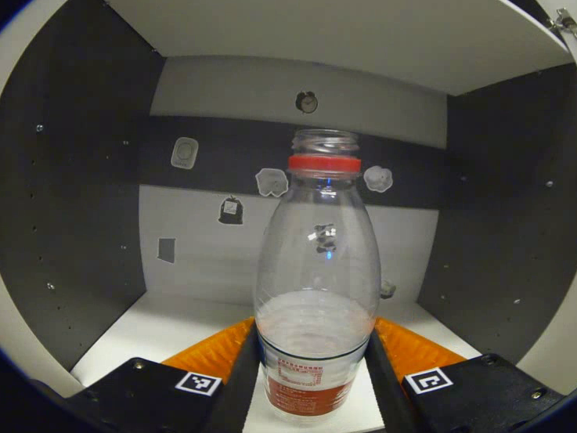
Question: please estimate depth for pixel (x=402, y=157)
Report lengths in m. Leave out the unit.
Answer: 0.341

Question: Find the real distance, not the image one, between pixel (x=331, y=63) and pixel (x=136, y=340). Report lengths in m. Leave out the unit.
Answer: 0.499

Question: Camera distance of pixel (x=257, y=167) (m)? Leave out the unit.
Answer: 0.332

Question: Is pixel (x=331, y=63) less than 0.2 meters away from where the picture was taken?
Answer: No

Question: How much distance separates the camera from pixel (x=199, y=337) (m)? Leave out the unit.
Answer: 0.284

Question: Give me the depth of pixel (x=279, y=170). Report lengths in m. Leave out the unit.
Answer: 0.335

